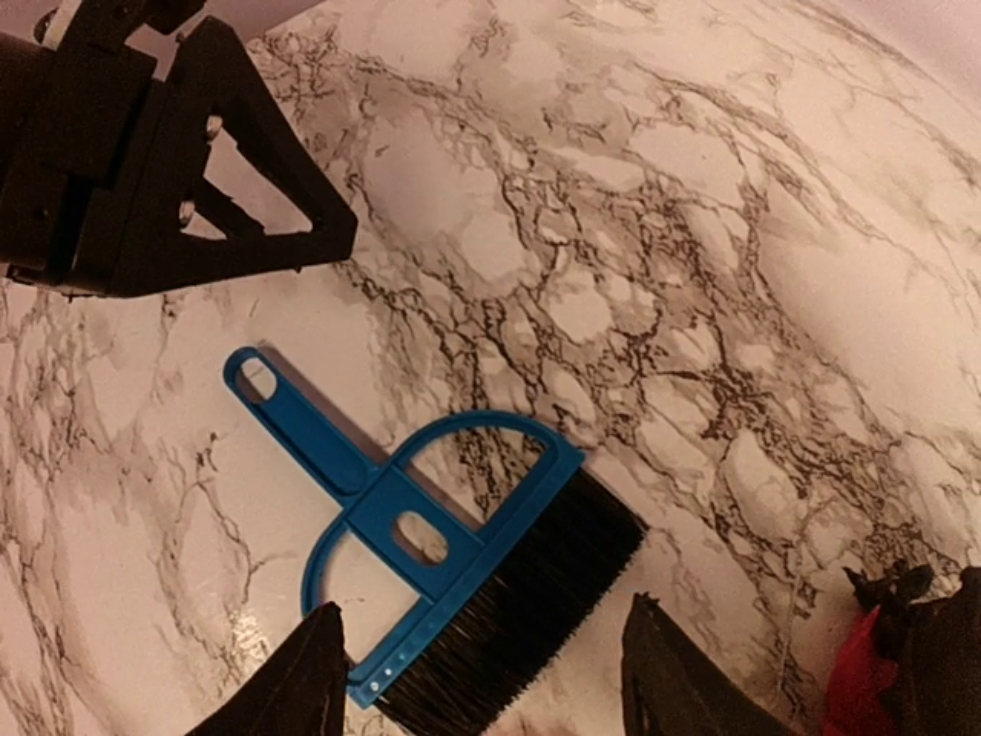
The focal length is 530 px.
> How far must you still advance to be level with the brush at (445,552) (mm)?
approximately 58 mm
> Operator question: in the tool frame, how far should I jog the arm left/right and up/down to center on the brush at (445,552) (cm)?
left: 1.1 cm, then down: 3.8 cm
